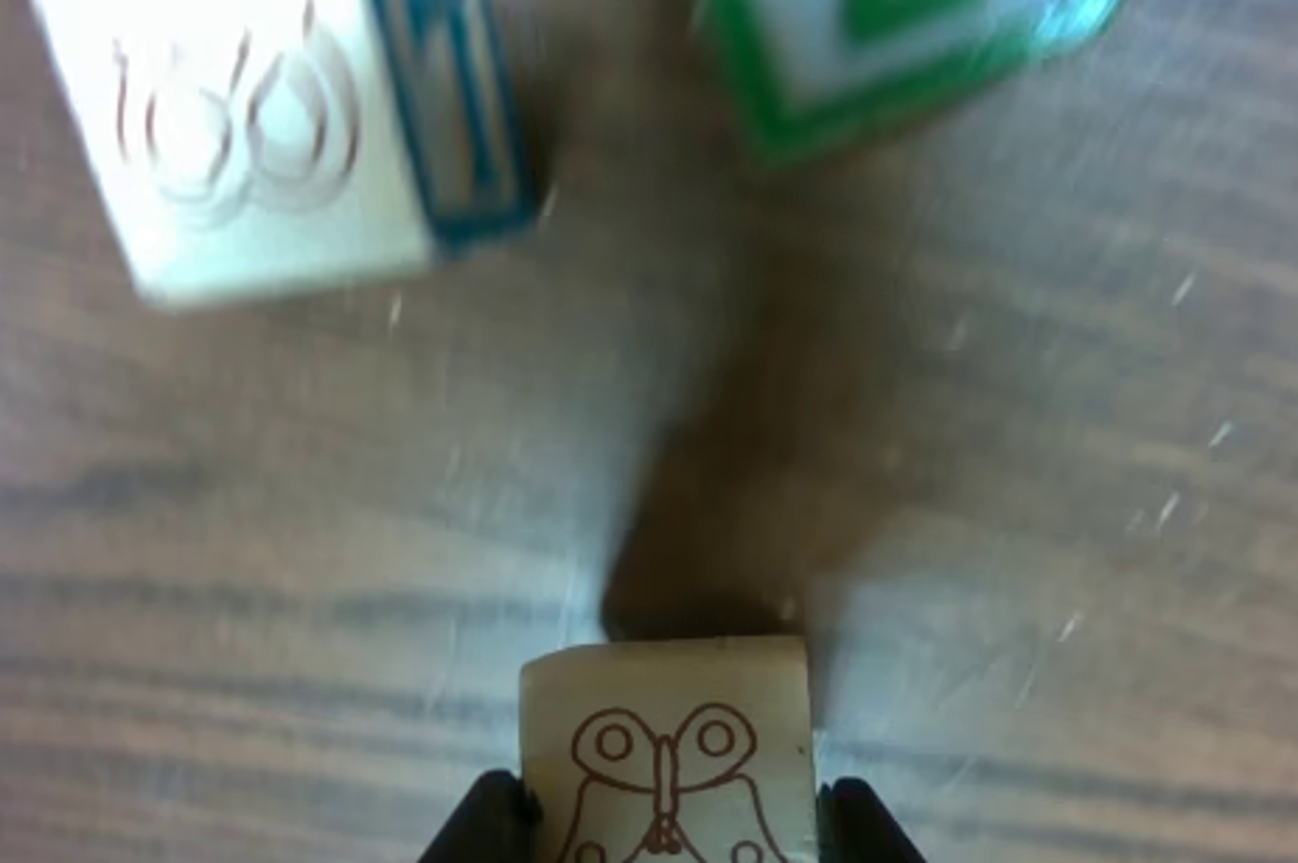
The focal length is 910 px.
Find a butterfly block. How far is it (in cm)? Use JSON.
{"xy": [668, 743], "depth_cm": 9.3}
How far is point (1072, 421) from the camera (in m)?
0.108
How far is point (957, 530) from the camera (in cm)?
11.5
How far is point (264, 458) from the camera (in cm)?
12.4
